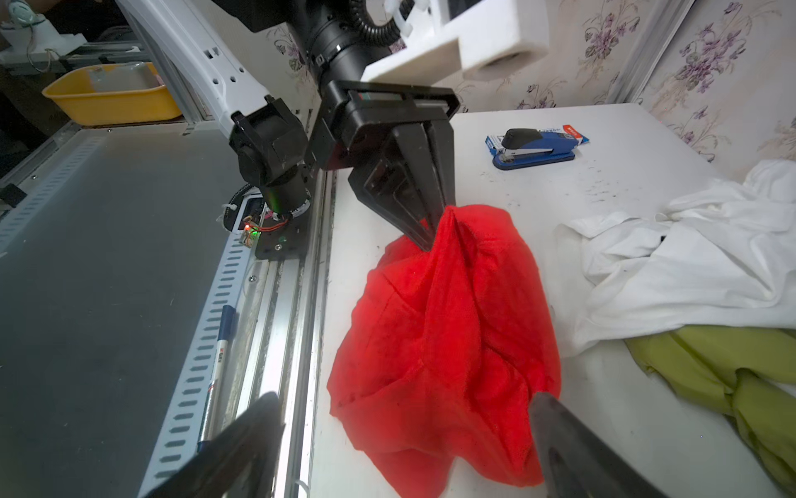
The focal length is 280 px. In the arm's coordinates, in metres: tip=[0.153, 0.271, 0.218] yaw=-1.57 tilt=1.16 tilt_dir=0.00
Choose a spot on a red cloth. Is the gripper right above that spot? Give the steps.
Red cloth: at (446, 358)
Spot straight below the gripper: (401, 463)
Error right in the image ~ 0.025 m
Error up in the image ~ 0.030 m
Image right, in the arm's axes = (cos(yaw), sin(yaw)) = (cos(-1.57), sin(-1.57)) = (0.001, -1.000)
Image up, in the arm's axes = (-sin(yaw), cos(yaw)) = (1.000, 0.001)
Move = error right * image right + error up * image up = 0.025 * (0.001, -1.000) + 0.030 * (1.000, 0.001) = (0.030, -0.025) m
New position = tip + move = (0.153, 0.271) + (0.030, -0.025) = (0.183, 0.246) m
Distance to move = sqrt(0.030**2 + (-0.025)**2) = 0.039 m
Lined up (within 0.02 m)? 0.039 >= 0.02, so no
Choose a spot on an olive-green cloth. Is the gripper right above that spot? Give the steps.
Olive-green cloth: at (717, 364)
Spot straight below the gripper: (401, 463)
Error right in the image ~ 0.276 m
Error up in the image ~ 0.057 m
Image right, in the arm's axes = (cos(yaw), sin(yaw)) = (cos(-1.57), sin(-1.57)) = (0.001, -1.000)
Image up, in the arm's axes = (-sin(yaw), cos(yaw)) = (1.000, 0.001)
Move = error right * image right + error up * image up = 0.276 * (0.001, -1.000) + 0.057 * (1.000, 0.001) = (0.057, -0.276) m
New position = tip + move = (0.153, 0.271) + (0.057, -0.276) = (0.210, -0.005) m
Distance to move = sqrt(0.057**2 + (-0.276)**2) = 0.282 m
Lined up (within 0.02 m)? 0.282 >= 0.02, so no
